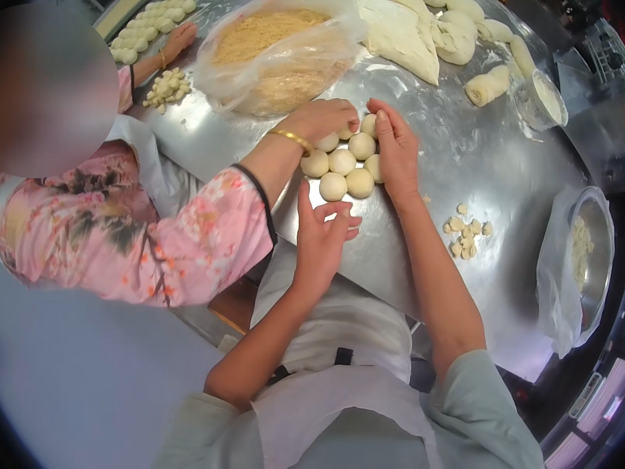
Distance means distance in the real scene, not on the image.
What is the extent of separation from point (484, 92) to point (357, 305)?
543 mm

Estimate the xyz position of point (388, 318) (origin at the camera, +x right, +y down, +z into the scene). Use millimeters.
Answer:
(171, 191, 503)

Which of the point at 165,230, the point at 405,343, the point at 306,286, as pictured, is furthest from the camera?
the point at 405,343

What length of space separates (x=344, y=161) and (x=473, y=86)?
0.350 metres

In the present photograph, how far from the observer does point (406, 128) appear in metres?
0.310

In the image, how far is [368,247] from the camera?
39.2cm

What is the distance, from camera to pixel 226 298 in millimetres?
554

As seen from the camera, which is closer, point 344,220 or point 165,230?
point 165,230

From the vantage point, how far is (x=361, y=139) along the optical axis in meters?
0.352

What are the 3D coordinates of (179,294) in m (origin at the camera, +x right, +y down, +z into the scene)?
(-0.109, 0.050, 0.171)

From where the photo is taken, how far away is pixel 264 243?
250 millimetres

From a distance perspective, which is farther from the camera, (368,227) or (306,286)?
(368,227)

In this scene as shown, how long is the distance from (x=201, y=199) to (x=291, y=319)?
7.74 inches

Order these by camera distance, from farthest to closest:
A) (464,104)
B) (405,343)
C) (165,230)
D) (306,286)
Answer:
(405,343), (464,104), (306,286), (165,230)

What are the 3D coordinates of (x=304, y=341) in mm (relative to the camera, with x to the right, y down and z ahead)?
(-16, 203, 424)

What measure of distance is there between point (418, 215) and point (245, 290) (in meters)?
0.427

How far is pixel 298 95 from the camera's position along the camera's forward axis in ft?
1.206

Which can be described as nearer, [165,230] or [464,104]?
[165,230]

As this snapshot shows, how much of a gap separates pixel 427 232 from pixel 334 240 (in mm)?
136

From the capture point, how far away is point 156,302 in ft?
0.559

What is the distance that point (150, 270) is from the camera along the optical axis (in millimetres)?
158

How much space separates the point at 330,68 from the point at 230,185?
30.9cm

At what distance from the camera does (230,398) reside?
28.2cm
